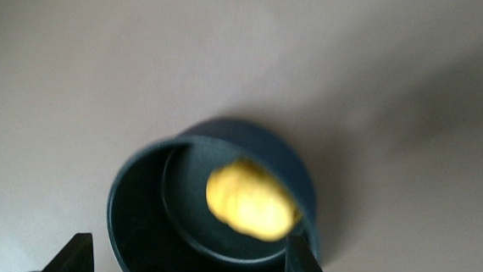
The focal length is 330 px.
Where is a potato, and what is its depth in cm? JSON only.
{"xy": [247, 197], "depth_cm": 25.7}
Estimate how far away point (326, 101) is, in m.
0.267
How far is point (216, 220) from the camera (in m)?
0.324
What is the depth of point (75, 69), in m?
0.350
